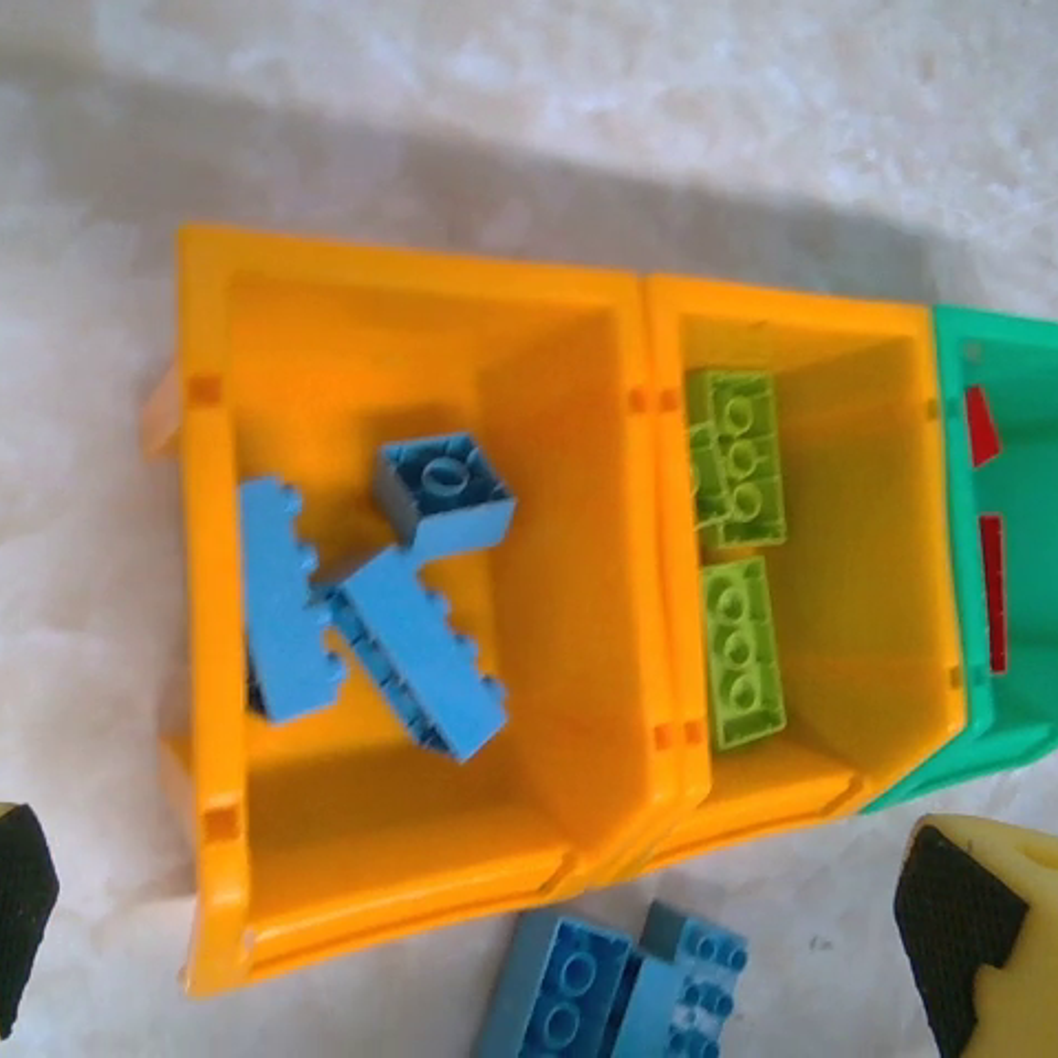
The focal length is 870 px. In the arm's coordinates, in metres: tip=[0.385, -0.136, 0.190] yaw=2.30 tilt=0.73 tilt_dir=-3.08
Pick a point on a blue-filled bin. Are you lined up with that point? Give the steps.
Blue-filled bin: pixel (415, 263)
Going straight down, the gripper lands at: (242, 743)
Offset right in the picture ≈ 0.036 m
Offset up in the picture ≈ 0.108 m
Picture right, in the arm's axes = (cos(yaw), sin(yaw)) = (cos(2.30), sin(2.30)) = (-0.666, 0.746)
Picture up, in the arm's axes = (-sin(yaw), cos(yaw)) = (-0.746, -0.666)
Move = offset right × picture right + offset up × picture up = 0.036 × (-0.666, 0.746) + 0.108 × (-0.746, -0.666) = (-0.105, -0.045) m
Target = tip + move = (0.385, -0.136) + (-0.105, -0.045) = (0.280, -0.181) m
Distance to move = √((-0.105)² + (-0.045)²) = 0.114 m
Lined up (within 0.02 m)? 0.114 ≥ 0.02, so no
